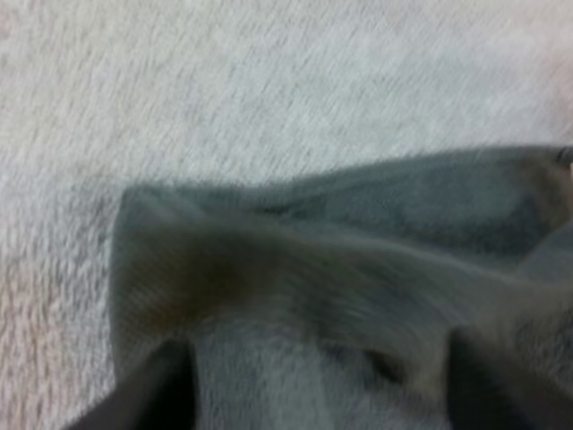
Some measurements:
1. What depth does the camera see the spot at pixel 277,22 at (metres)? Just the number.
0.215
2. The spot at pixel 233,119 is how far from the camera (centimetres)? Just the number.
19.6
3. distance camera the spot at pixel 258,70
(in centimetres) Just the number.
20.6
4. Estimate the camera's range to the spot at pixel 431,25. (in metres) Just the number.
0.258
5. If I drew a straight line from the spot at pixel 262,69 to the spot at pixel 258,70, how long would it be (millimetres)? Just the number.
2
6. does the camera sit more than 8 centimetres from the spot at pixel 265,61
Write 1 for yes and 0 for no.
1
